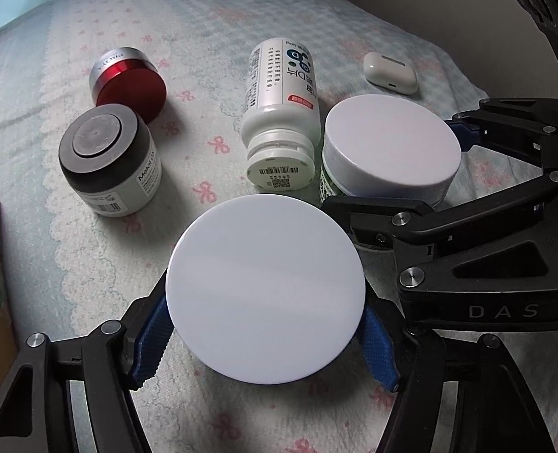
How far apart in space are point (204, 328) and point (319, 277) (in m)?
0.041

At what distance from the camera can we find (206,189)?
16.2 cm

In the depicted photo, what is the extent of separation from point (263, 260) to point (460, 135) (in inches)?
4.95

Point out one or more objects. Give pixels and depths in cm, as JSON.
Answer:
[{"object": "flat white-lidded jar", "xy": [266, 289], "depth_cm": 8.9}]

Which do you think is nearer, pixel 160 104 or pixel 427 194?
pixel 427 194

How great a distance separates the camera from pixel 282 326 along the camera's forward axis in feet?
0.277

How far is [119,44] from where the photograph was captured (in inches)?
8.55

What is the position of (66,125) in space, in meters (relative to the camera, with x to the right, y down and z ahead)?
(-0.171, -0.078, 0.166)

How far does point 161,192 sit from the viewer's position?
157 mm

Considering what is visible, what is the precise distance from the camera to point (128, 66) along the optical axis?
0.459ft

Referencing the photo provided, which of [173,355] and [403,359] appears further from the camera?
[173,355]

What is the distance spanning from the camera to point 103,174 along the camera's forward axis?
4.37 inches

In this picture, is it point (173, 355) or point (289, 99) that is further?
point (289, 99)

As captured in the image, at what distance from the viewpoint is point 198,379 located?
114 millimetres

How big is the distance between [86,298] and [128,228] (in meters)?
0.048

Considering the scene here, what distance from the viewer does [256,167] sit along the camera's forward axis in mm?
149

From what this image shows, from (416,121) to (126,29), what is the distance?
1.077ft

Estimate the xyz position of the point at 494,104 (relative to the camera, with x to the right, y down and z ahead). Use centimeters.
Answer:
(13.6, -7.1, 12.2)
